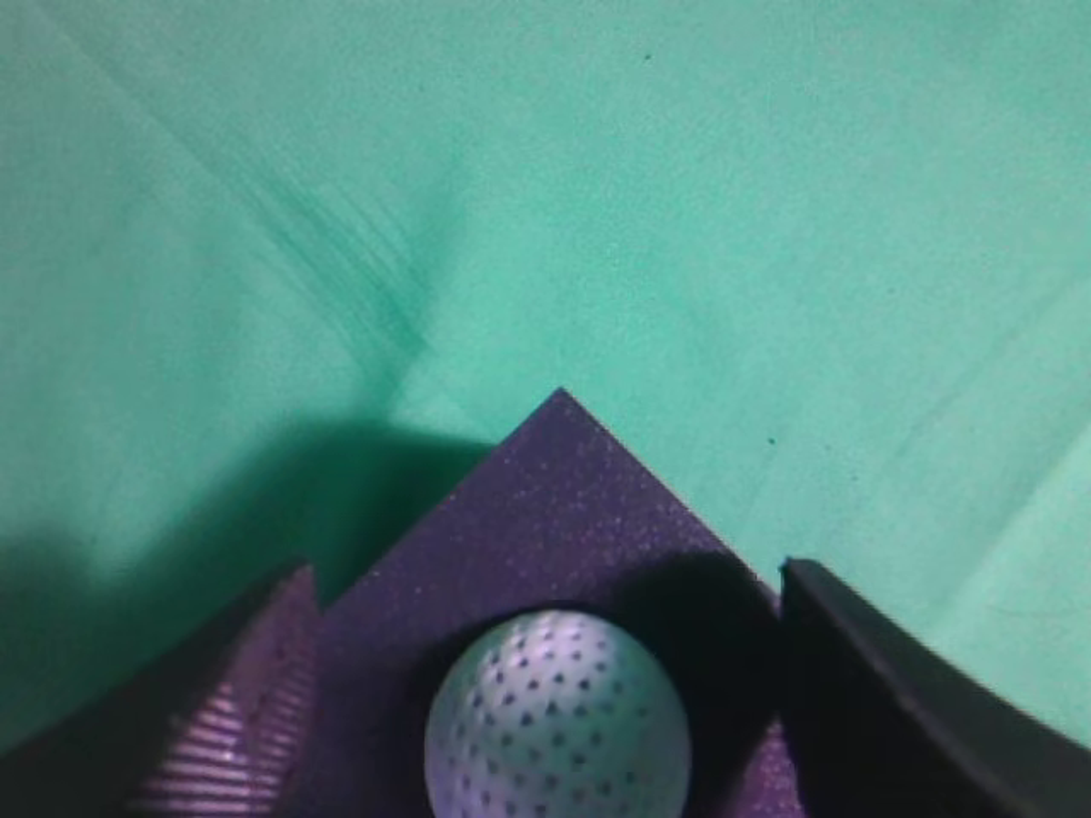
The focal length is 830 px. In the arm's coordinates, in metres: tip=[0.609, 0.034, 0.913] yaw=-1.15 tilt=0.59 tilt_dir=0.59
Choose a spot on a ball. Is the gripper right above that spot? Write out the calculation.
Ball: pixel (559, 716)
Going straight down, the gripper lands at: (552, 546)
Error right in the picture ≈ 0.002 m
Error up in the picture ≈ -0.022 m
Picture right, in the arm's axes = (cos(yaw), sin(yaw)) = (cos(-1.15), sin(-1.15)) = (0.408, -0.913)
Picture up, in the arm's axes = (-sin(yaw), cos(yaw)) = (0.913, 0.408)
Move = error right × picture right + error up × picture up = 0.002 × (0.408, -0.913) + (-0.022) × (0.913, 0.408) = (-0.019, -0.011) m
Target = tip + move = (0.609, 0.034) + (-0.019, -0.011) = (0.590, 0.023) m
Length of the move = √((-0.019)² + (-0.011)²) = 0.022 m
Lined up (within 0.02 m)? 0.022 ≥ 0.02, so no
